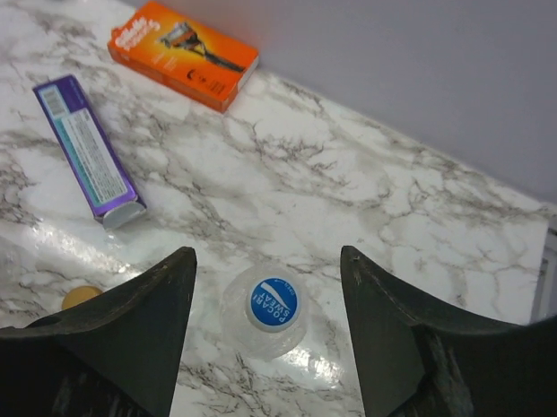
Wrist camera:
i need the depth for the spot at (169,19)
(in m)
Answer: 0.489 meters
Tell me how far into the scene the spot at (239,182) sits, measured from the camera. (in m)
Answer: 0.437 meters
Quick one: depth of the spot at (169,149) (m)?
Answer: 0.443 meters
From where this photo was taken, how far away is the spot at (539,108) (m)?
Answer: 0.366 meters
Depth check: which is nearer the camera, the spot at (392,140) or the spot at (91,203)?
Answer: the spot at (91,203)
